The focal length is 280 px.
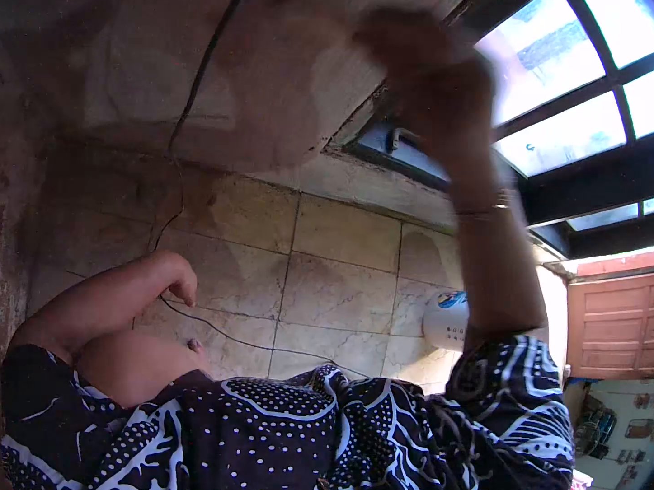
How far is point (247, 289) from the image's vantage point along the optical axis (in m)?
0.57

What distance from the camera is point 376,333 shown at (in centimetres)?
67.5

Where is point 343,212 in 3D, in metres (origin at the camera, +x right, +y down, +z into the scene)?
(0.042, -0.079, 0.686)

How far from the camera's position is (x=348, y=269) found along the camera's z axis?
2.198ft

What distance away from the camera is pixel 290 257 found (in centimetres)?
61.3

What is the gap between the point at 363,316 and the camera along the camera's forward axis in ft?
2.19

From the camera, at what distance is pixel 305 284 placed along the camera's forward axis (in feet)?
2.03

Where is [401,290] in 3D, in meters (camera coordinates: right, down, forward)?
(0.202, 0.122, 0.728)

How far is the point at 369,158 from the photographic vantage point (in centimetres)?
48.7

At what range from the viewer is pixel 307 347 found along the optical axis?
59.4 centimetres

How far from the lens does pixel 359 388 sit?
267 millimetres

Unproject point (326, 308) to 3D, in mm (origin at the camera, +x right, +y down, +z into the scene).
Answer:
(0, 145, 626)
